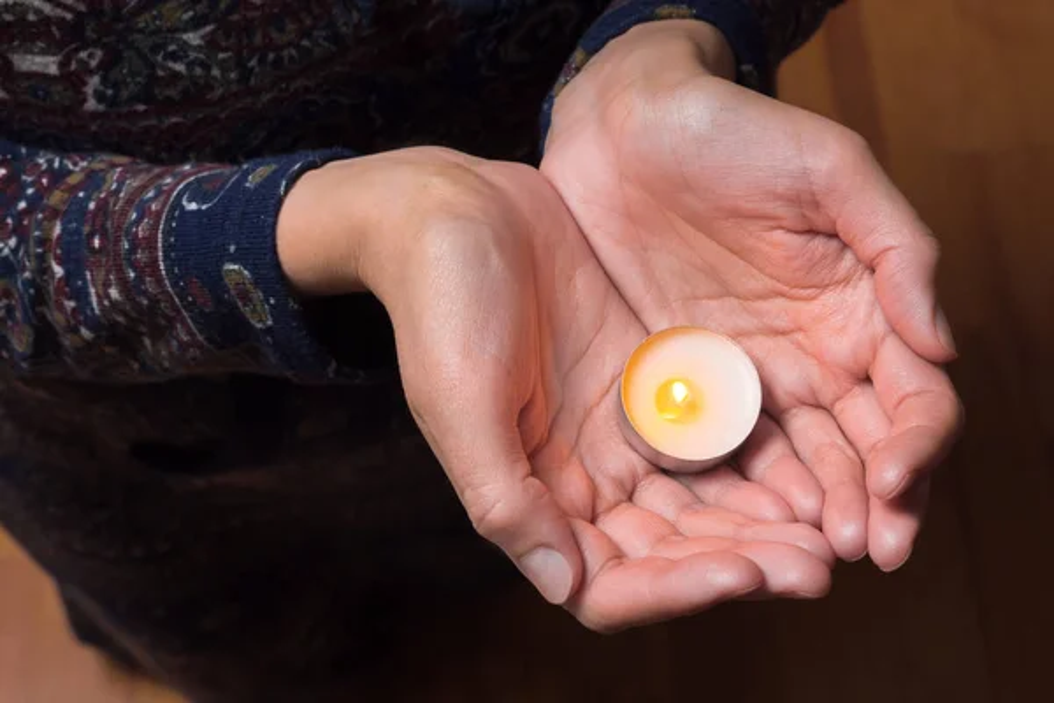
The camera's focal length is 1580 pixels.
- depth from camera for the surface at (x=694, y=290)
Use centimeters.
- I'd estimate 42.8 centimeters.
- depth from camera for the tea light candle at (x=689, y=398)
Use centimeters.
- I'd estimate 42.8 centimeters.
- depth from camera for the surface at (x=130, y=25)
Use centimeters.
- I'd estimate 39.3 centimeters.
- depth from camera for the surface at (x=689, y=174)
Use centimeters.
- I'd estimate 41.1 centimeters.
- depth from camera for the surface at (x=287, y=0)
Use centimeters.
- I'd estimate 39.6 centimeters.
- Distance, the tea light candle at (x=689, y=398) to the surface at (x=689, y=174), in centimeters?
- Somewhere around 6.1 centimeters.
